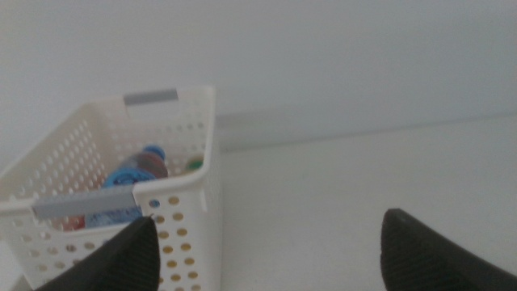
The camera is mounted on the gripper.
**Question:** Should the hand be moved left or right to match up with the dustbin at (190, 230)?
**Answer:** left

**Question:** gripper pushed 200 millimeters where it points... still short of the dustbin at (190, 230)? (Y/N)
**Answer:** N

